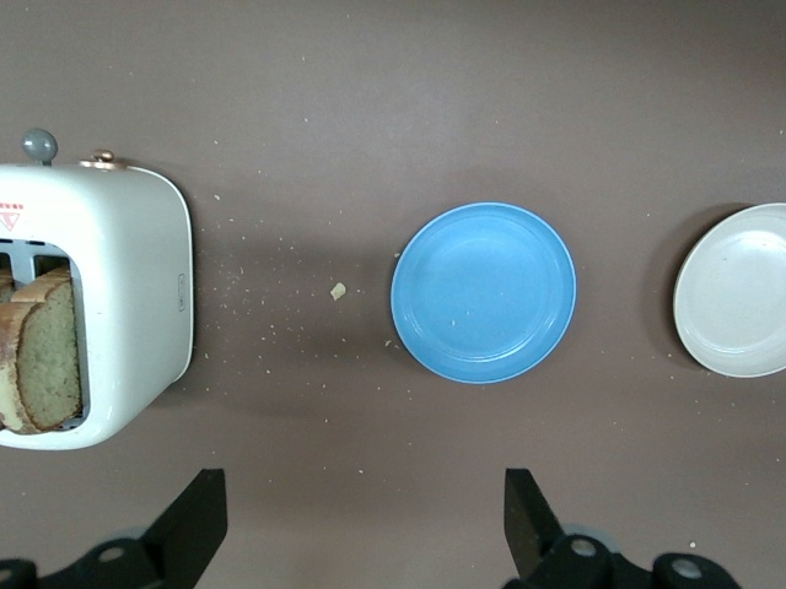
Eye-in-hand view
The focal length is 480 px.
**Question:** For the toaster, the stationary target, which direction must the blue plate at (484, 279) be moved horizontally in the image?
**Answer:** left

**Question:** In this image, which way should the gripper move vertically to get farther from the toaster? Answer up or down.
**Answer:** down

**Question:** Measured from the camera's view, what's the offset of the bread slice at (39, 358) from the blue plate at (484, 279) in left/right, up/down and forward/back? Report lengths in centimeters.
**Answer:** left: 33.9; down: 6.3; back: 20.0

**Question:** Is the toaster closer to the camera than the blue plate at (484, 279)? Answer closer if so, farther if not.
**Answer:** closer

